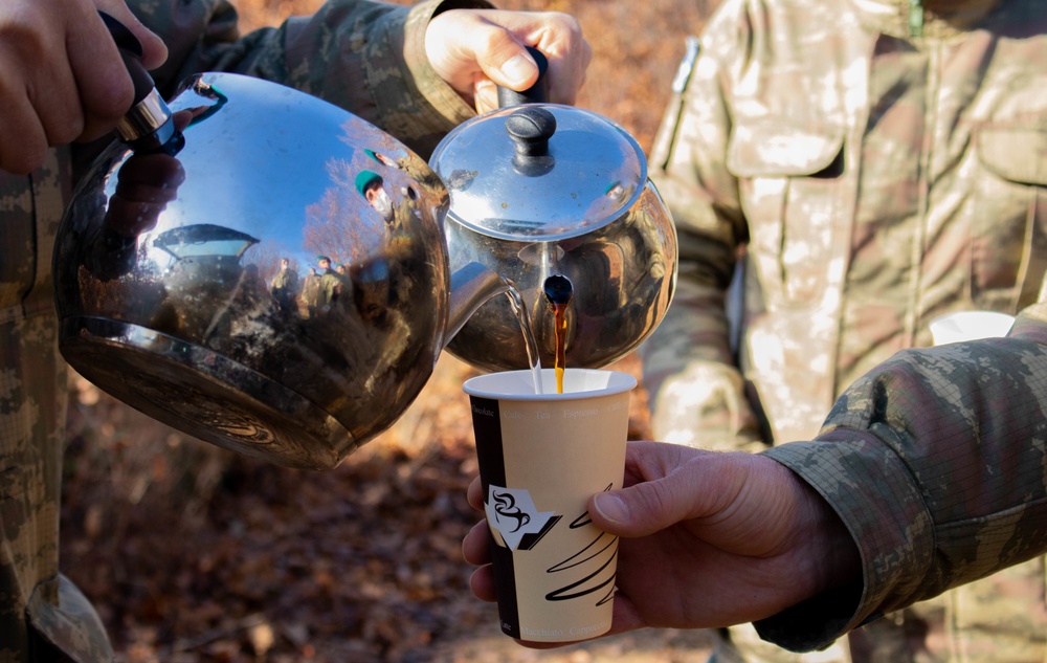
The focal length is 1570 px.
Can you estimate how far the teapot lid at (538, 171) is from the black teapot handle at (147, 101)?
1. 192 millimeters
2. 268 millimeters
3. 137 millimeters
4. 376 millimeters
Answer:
1.
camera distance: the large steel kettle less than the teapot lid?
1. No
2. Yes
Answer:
2.
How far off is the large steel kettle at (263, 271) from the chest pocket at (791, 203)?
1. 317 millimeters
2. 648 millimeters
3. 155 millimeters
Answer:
2.
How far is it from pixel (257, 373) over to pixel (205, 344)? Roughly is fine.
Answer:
24 millimeters
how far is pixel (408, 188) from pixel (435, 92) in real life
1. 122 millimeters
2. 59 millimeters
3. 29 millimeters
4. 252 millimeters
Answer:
4.
